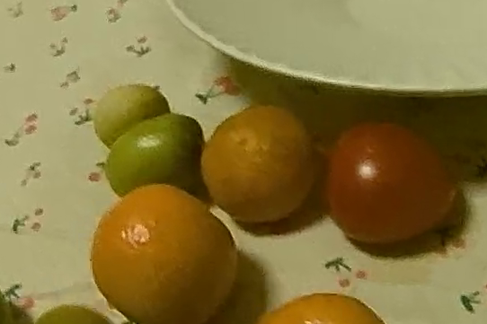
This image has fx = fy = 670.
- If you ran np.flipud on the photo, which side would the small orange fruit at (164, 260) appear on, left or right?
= left
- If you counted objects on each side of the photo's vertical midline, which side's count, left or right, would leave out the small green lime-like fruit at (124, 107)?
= right
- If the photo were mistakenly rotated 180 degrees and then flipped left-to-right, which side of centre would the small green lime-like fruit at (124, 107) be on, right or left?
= left
